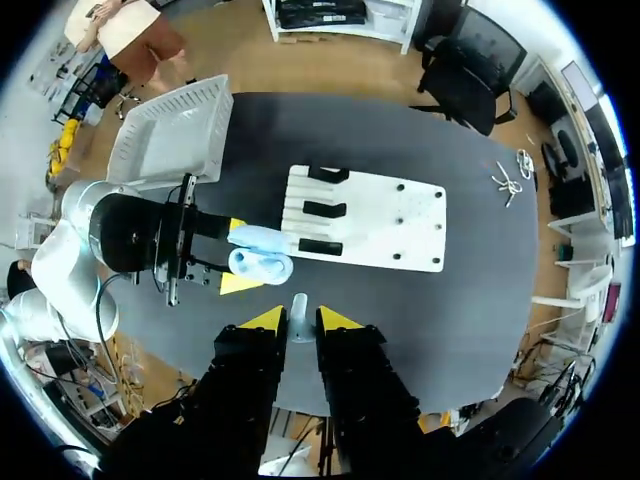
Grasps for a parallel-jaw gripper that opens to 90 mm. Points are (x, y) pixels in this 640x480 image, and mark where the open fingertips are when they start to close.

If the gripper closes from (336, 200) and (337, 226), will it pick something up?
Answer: Yes

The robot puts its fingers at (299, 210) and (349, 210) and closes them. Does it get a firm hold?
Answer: Yes

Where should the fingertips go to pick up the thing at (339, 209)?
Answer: [[323, 223], [325, 199]]

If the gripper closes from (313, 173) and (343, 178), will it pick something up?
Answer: No

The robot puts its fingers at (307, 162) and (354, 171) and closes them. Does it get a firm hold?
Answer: No

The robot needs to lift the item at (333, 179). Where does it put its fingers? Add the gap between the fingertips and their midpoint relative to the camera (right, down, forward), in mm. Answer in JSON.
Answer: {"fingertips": [[326, 188], [329, 166]], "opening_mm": 41, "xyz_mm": [34, -94, 351]}

